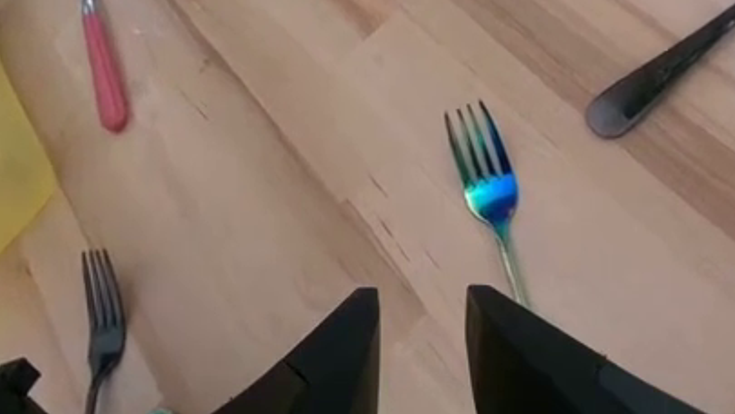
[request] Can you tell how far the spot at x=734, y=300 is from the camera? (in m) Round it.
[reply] Its depth is about 0.22 metres.
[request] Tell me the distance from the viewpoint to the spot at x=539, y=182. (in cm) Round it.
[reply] 26 centimetres.
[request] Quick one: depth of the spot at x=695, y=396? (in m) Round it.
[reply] Close to 0.22 metres.
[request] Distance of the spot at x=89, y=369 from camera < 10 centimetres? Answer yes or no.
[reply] No
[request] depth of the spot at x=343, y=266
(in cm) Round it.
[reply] Close to 29 centimetres.
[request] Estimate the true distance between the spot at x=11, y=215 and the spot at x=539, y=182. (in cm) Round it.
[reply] Straight line: 33 centimetres.
